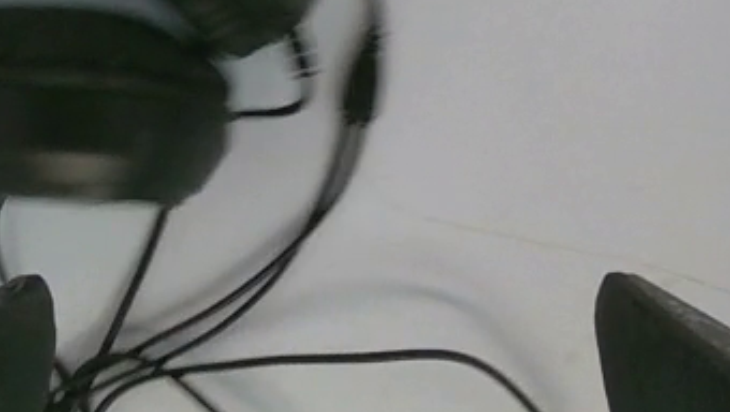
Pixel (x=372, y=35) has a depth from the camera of 0.342 metres.
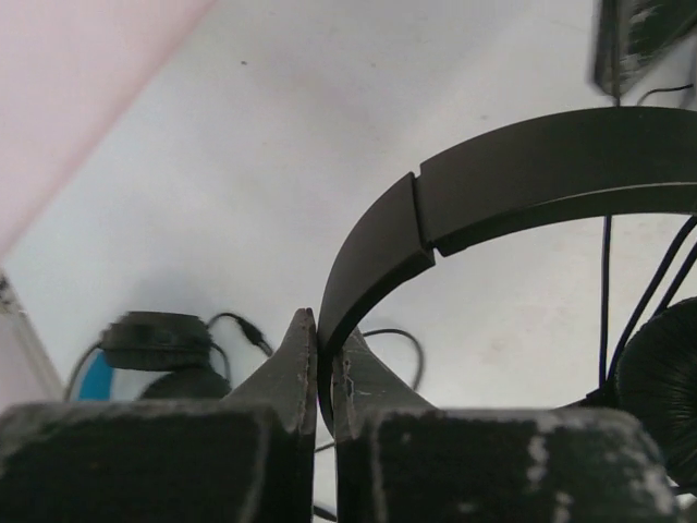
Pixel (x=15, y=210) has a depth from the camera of 0.613 metres.
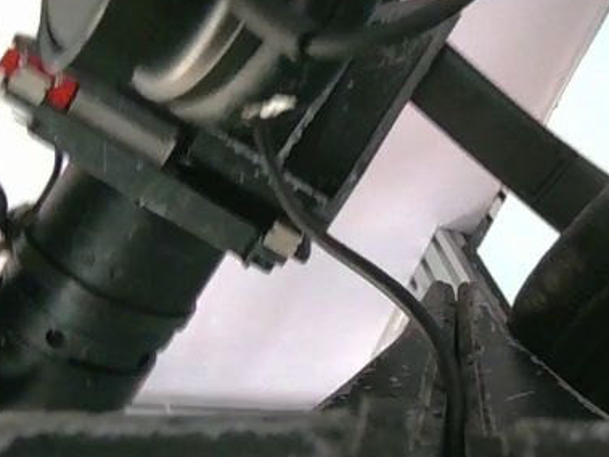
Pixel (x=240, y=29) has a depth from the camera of 0.122 metres.
